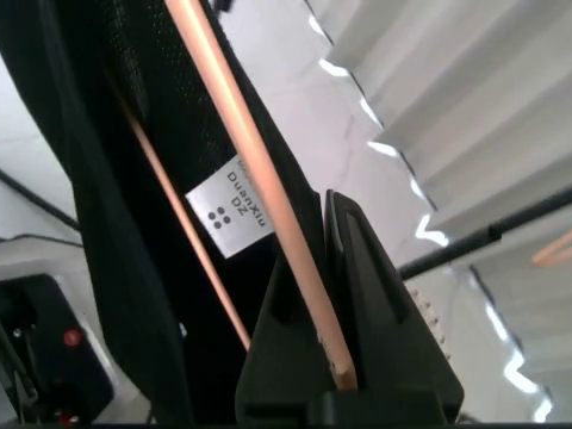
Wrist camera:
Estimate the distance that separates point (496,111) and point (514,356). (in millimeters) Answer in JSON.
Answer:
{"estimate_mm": 874}
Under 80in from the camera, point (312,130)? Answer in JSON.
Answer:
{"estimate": true}
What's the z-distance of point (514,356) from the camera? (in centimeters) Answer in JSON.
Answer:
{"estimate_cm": 137.6}
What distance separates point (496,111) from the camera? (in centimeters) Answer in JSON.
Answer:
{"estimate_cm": 117.3}
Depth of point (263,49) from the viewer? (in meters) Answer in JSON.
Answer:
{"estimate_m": 1.529}
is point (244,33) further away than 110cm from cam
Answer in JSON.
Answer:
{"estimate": true}
